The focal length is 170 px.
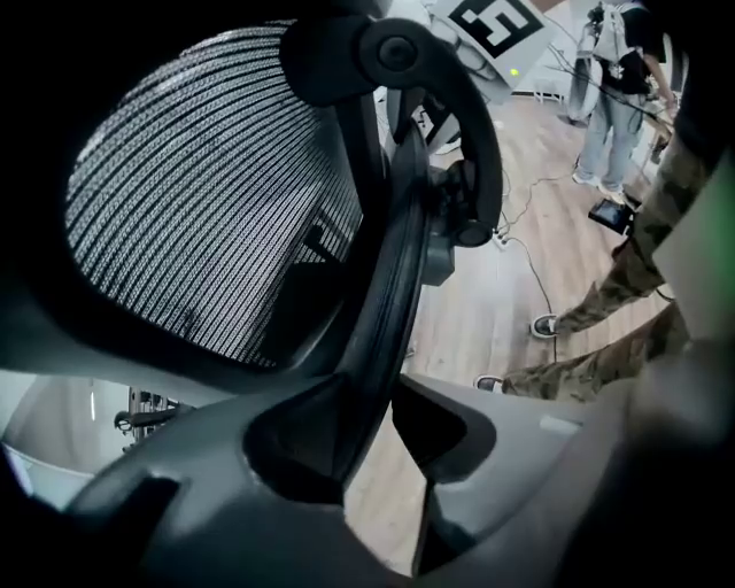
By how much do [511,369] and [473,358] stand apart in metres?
0.193

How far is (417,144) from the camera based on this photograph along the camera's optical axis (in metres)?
0.130

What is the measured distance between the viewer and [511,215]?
0.882 metres

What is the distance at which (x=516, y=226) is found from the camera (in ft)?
2.786

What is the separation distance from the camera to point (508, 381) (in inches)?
23.99

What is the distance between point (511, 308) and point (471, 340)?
10.71 inches

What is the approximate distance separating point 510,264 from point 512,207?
1.485ft

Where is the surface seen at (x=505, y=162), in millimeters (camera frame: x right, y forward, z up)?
(1158, 1021, 1092)

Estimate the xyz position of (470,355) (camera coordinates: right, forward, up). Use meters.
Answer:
(0.503, 0.756, -0.314)

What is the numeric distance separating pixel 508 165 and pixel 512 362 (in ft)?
4.897

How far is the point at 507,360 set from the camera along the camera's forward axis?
2.185 ft

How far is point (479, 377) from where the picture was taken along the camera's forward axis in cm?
69.6

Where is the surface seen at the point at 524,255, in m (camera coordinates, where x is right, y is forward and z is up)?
(0.892, 0.784, 0.209)

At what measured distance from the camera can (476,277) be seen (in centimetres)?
88.0

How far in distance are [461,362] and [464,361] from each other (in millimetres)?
18

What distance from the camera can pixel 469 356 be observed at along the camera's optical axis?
2.481ft

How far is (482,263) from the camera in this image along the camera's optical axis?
2.910 ft
